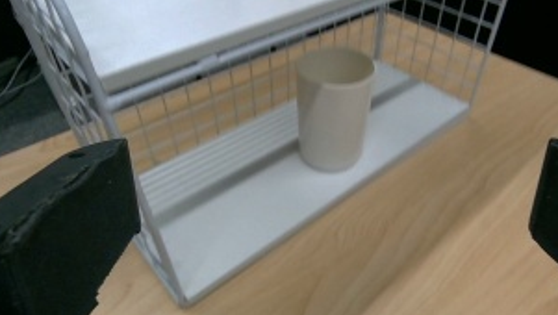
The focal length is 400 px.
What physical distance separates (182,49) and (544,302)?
0.322m

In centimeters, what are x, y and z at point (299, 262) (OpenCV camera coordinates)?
(1.8, 8.8, 33.7)

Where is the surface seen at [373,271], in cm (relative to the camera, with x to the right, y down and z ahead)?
(7.9, 9.4, 32.7)

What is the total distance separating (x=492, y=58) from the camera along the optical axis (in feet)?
1.963

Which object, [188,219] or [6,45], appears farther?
[6,45]

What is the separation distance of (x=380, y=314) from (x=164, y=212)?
20.2cm

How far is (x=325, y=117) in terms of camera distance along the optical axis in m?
0.348

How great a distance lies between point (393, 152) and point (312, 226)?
4.86 inches

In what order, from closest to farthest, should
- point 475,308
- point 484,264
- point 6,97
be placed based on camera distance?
point 475,308, point 484,264, point 6,97

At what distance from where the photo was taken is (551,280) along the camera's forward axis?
1.031 feet

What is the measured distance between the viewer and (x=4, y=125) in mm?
1662

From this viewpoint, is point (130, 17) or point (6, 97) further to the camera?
point (6, 97)

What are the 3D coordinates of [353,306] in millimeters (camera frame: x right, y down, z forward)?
(58, 115, 305)

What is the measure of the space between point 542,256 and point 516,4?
34.46 inches

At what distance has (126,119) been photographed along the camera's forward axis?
0.490 metres

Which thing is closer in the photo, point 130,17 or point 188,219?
point 130,17

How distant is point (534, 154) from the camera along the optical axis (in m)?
0.432

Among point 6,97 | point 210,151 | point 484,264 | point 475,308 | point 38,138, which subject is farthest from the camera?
point 6,97

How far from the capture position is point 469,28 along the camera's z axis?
3.140ft

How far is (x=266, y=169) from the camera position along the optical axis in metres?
0.400

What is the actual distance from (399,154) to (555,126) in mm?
221

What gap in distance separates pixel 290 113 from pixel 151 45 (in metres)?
0.273

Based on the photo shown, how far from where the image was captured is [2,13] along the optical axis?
75.58 inches
